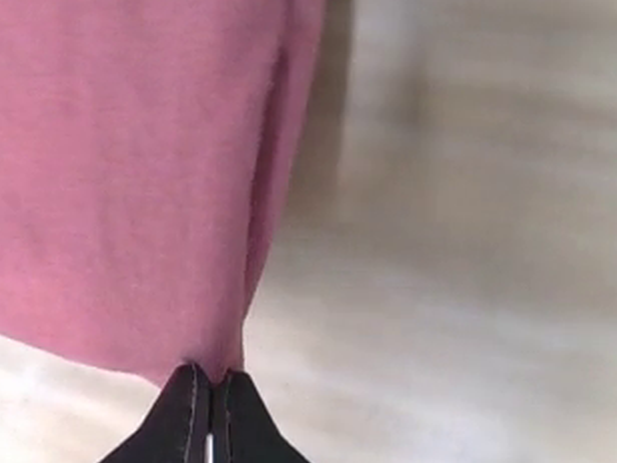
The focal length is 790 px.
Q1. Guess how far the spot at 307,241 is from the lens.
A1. 16.8 centimeters, roughly.

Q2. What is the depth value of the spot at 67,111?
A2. It's about 16.5 centimeters away.

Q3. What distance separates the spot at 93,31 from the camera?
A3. About 15.6 centimeters from the camera.

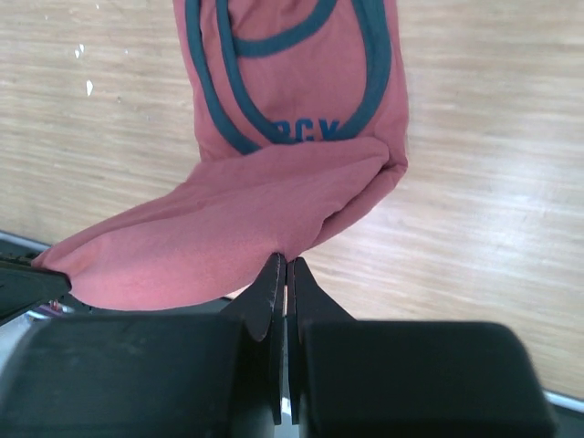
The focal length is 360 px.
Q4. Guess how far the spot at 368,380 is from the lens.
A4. 3.1 centimeters, roughly.

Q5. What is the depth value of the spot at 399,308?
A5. It's about 36.4 centimeters away.

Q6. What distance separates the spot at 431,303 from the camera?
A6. About 35.2 centimeters from the camera.

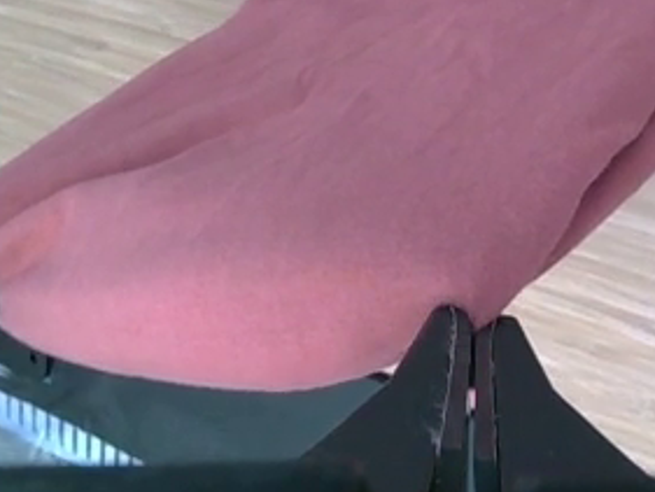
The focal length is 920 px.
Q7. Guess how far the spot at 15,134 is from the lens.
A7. 54.4 centimeters, roughly.

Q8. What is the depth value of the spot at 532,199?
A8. It's about 17.3 centimeters away.

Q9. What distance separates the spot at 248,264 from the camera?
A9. About 19.1 centimeters from the camera.

